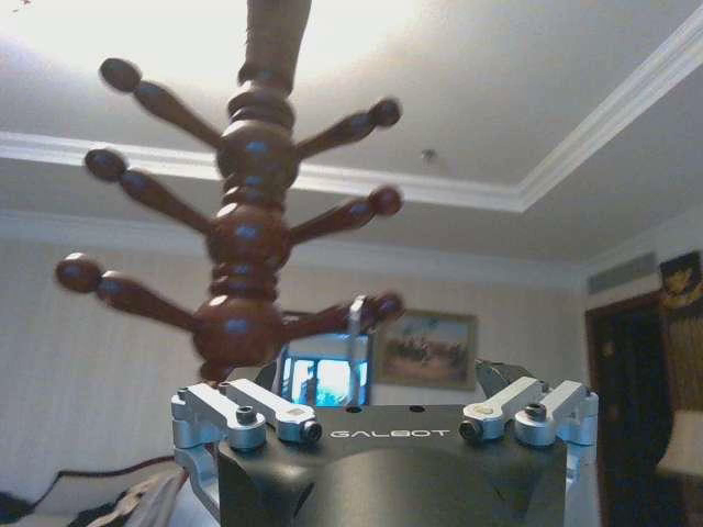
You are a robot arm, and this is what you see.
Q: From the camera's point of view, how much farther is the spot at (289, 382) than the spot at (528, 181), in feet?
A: 2.1 ft
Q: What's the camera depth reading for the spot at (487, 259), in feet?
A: 12.3 ft
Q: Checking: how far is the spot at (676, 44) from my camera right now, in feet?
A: 5.2 ft
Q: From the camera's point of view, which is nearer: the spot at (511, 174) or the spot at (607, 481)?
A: The spot at (511, 174)
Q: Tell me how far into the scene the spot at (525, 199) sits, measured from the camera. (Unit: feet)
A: 9.0 ft
